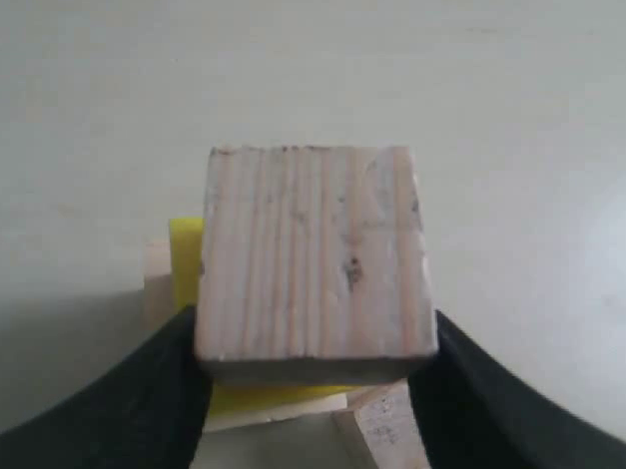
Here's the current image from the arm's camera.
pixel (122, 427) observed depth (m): 0.069
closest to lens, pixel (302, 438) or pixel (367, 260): pixel (367, 260)
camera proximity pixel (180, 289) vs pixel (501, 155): pixel (180, 289)
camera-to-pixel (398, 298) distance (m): 0.096
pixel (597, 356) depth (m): 0.340
